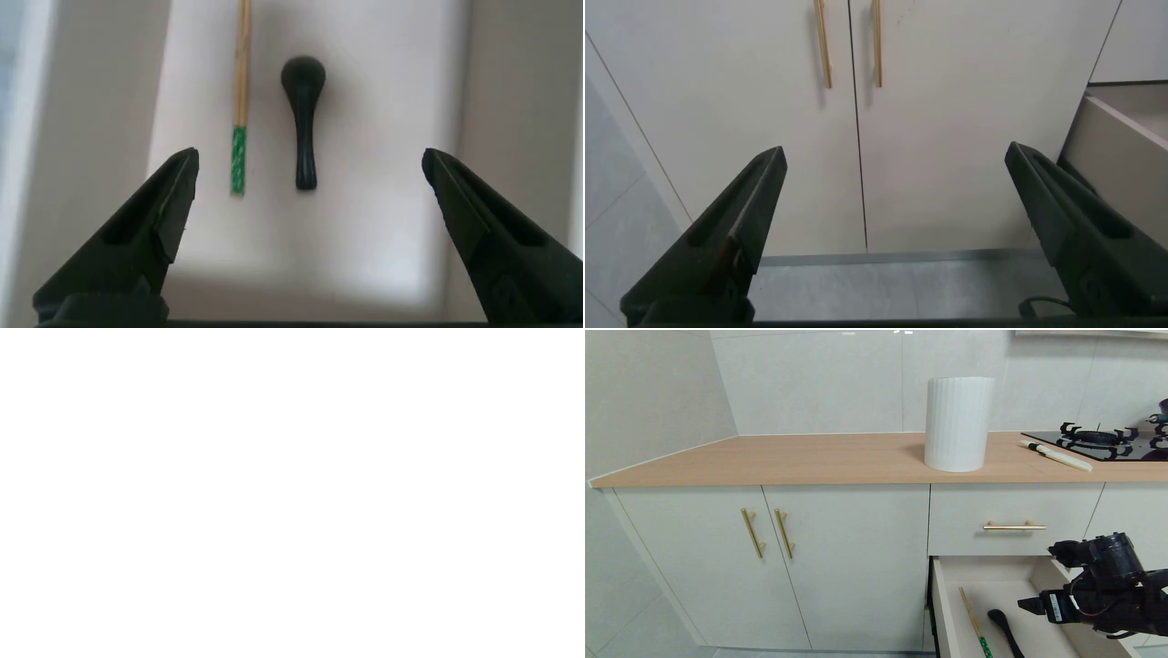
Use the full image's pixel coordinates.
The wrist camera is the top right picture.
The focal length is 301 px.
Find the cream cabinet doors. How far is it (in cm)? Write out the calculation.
Pixel: (950, 137)
Edges: (859, 125), (1068, 125)
Size in the image = 1068 - 859 = 209 px
True size: about 41.1 cm
Depth = focal length * true size / size in the image = 301 * 41.1 / 209 = 59.2 cm
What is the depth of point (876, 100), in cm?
53.8
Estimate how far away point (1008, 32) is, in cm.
47.5
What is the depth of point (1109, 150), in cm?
52.5
